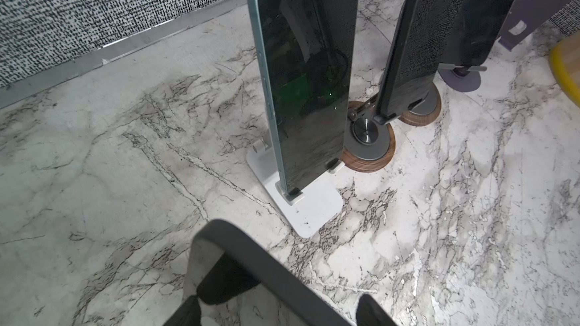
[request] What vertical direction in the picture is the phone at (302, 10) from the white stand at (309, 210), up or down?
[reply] Up.
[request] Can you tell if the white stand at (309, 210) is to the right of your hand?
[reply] Yes.
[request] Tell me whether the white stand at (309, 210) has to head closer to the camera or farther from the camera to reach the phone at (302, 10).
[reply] Closer.
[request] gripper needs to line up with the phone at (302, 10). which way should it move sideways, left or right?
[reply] Right.
